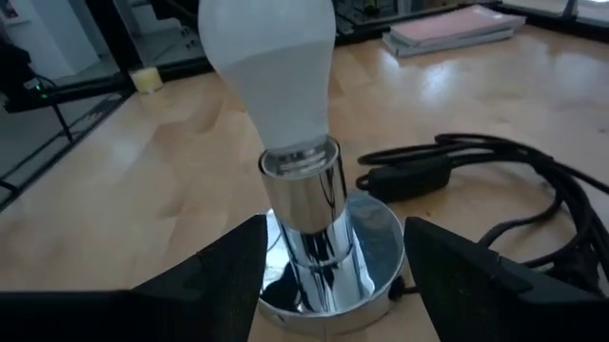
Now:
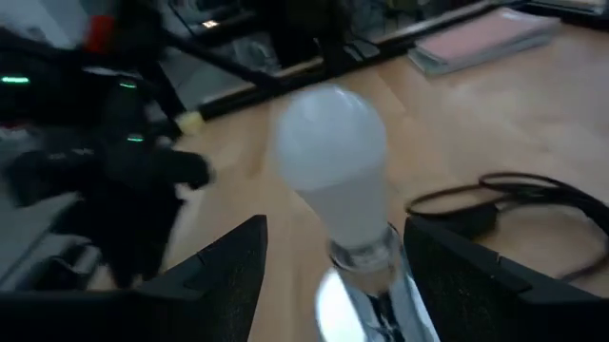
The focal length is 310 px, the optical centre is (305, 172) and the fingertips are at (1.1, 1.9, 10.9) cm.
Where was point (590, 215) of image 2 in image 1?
[541, 172]
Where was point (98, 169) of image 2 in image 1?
out of view
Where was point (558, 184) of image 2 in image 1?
[513, 145]
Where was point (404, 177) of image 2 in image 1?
[362, 136]
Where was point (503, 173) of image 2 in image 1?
[460, 134]
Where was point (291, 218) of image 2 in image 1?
[235, 167]
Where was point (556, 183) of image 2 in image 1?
[511, 143]
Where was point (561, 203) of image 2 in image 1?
[515, 161]
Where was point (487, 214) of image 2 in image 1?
[442, 168]
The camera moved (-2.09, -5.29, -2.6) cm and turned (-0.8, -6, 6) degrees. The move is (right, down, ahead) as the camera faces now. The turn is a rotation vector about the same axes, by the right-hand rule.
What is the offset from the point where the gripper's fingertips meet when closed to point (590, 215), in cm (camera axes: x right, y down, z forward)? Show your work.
Match in image 1: (541, 172)
Lens distortion: small
With the camera's turn undone = (541, 172) rotated by (0.8, 6, -6) degrees = (595, 139)
Shift in y = 139 - 215 = -76 px
Pixels from centre = 139 - 172 = -33 px
Depth = (focal length × move down - pixels from centre × move ahead) / shift = (310 × (-5.29) - (-33) × (-2.6)) / (-76) = (-1639.9 - 85.8) / (-76) = -1725.7 / (-76) = 22.7 cm
Right of the camera ≈ 21.2 cm
Down from the camera ≈ 3.2 cm
Offset = (right, down, depth) - fingertips = (21.2, 3.2, 22.7) - (1.1, 1.9, 10.9) = (20.1, 1.3, 11.8) cm
Between the fingers? no
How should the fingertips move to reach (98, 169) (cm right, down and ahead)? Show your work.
Match in image 1: out of view, so can't triangulate
Depth ≈ 22.1 cm
Right of the camera = (x - centre x) × depth / focal length = (98 - 305) × 22.1 / 310 = -14.8 cm
Down from the camera = (y - centre y) × depth / focal length = (169 - 172) × 22.1 / 310 = -0.2 cm
Offset = (right, down, depth) - fingertips = (-14.8, -0.2, 22.1) - (1.1, 1.9, 10.9) = (-15.9, -2.1, 11.2) cm
Between the fingers? no
